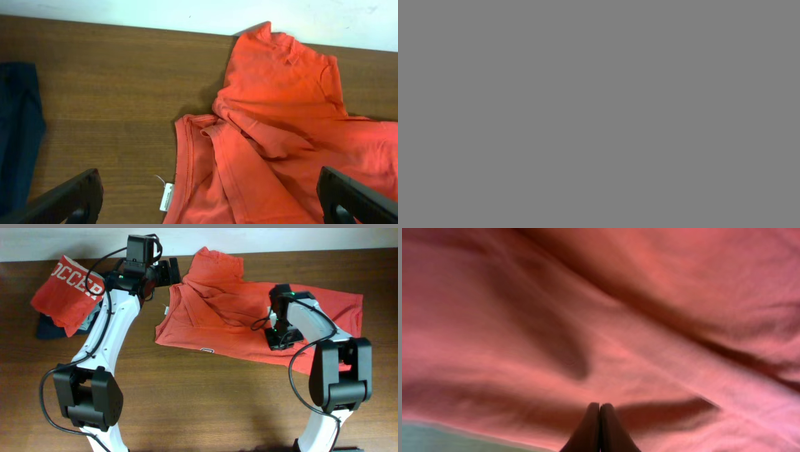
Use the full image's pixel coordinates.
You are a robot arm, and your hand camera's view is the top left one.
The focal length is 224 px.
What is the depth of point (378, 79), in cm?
40.8
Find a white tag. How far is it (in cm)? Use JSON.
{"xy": [166, 196], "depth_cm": 27.3}
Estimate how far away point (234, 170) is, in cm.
29.1
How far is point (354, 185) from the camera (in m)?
0.074
